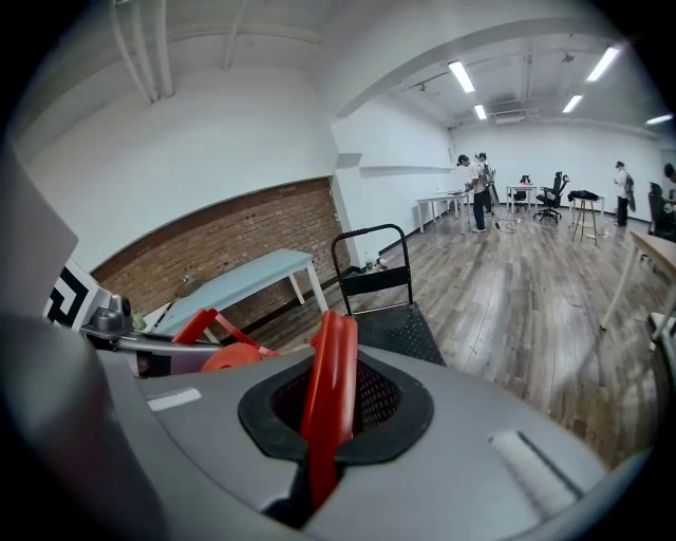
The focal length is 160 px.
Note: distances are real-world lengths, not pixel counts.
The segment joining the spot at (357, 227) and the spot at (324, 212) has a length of 47 cm.
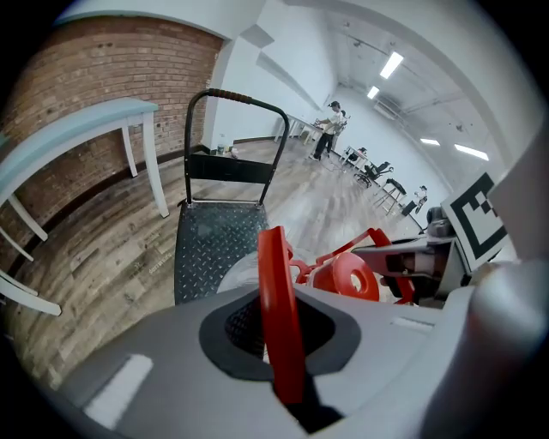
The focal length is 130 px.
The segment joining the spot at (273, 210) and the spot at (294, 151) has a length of 232 cm.
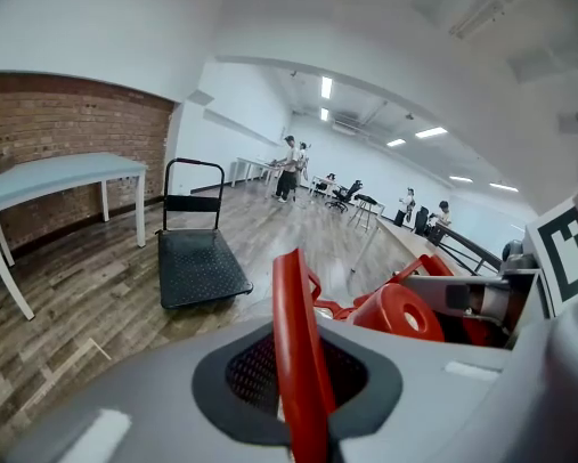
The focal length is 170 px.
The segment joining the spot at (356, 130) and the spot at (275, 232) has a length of 566 cm.
